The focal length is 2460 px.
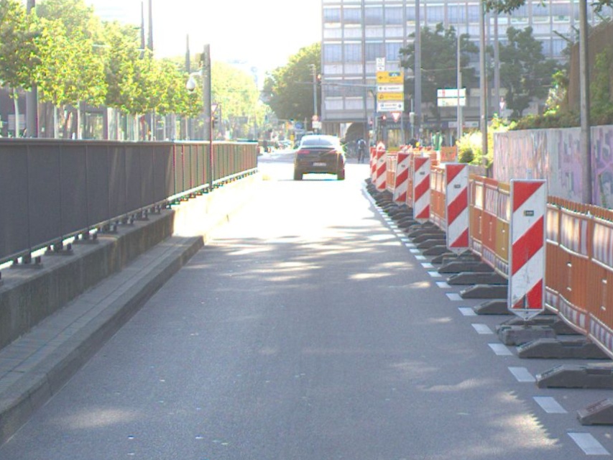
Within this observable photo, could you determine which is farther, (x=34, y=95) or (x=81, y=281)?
(x=34, y=95)

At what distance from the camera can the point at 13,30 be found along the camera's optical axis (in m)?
61.5

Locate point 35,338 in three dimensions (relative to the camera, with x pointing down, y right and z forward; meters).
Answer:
(0.73, -1.86, 16.92)

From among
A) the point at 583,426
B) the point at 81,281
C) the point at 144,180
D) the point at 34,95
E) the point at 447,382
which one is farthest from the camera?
the point at 34,95

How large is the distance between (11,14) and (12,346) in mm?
46293

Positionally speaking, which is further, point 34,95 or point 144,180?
point 34,95

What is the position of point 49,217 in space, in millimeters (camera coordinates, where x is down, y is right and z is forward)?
(-97, -2020, 19428)

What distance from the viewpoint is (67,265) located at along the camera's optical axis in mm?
20048

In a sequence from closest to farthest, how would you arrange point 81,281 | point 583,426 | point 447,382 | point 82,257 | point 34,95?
point 583,426, point 447,382, point 81,281, point 82,257, point 34,95

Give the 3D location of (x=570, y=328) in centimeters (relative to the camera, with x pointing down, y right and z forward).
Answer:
(80, 216, 2019)

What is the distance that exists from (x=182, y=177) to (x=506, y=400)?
68.7 ft

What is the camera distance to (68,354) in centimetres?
1648

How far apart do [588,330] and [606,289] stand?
5.41 feet

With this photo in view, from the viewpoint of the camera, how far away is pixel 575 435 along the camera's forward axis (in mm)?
13607

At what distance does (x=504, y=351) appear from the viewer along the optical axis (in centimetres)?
1918

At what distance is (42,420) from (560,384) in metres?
3.85

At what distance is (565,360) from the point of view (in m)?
18.2

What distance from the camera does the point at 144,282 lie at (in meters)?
24.2

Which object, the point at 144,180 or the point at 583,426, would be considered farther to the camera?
the point at 144,180

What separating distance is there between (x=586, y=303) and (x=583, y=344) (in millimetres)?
1334

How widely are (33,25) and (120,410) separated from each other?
56514mm

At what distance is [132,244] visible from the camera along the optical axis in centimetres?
2496

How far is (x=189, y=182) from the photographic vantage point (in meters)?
37.3
